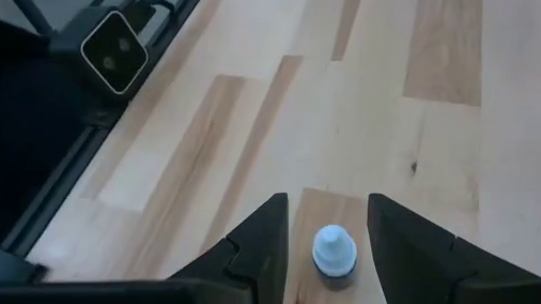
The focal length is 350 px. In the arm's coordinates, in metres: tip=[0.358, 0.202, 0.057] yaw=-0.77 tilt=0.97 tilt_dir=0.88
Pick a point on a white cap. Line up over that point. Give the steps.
White cap: at (334, 254)
Going straight down, the gripper lands at: (330, 237)
Error right in the image: about 0.001 m
Error up in the image: about -0.005 m
Image right, in the arm's axes = (cos(yaw), sin(yaw)) = (cos(-0.77), sin(-0.77)) = (0.718, -0.696)
Image up, in the arm's axes = (-sin(yaw), cos(yaw)) = (0.696, 0.718)
Move = error right * image right + error up * image up = 0.001 * (0.718, -0.696) + (-0.005) * (0.696, 0.718) = (-0.003, -0.004) m
Target = tip + move = (0.358, 0.202) + (-0.003, -0.004) = (0.355, 0.198) m
Length of the move = sqrt((-0.003)^2 + (-0.004)^2) = 0.005 m
Lined up before the move (within 0.02 m)? 0.005 < 0.02, so yes
